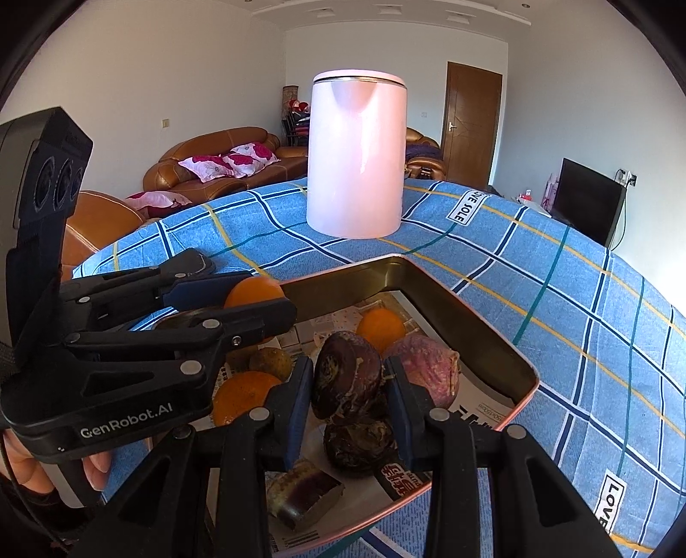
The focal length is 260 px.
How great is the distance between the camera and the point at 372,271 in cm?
20.8

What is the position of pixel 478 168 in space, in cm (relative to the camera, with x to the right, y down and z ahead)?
(213.8, -206.7, 352.4)

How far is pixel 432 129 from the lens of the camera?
331.8 cm

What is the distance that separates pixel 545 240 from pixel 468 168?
4.200 meters

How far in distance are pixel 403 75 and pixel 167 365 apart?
175.39 inches

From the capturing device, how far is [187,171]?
5.901 ft

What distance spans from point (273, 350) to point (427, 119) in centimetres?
431.6

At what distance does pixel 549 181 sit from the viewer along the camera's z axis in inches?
63.38

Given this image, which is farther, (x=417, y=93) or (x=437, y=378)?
(x=417, y=93)

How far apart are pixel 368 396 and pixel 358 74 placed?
30.1 centimetres

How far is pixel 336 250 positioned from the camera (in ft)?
0.993

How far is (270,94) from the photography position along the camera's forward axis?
3.028 m

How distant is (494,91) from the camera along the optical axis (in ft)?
8.653

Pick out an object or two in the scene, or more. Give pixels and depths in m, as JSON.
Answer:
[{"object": "paper-lined rectangular metal tray", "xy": [484, 326], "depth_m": 0.150}, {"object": "dark purple-brown round fruit", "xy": [347, 378], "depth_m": 0.097}]

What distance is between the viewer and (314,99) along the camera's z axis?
25.4 centimetres

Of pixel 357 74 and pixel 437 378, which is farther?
pixel 357 74

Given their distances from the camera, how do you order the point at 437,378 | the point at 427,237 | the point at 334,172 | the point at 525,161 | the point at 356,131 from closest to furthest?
the point at 437,378, the point at 356,131, the point at 334,172, the point at 427,237, the point at 525,161

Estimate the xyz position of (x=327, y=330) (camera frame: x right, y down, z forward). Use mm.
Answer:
(-15, 27, 203)
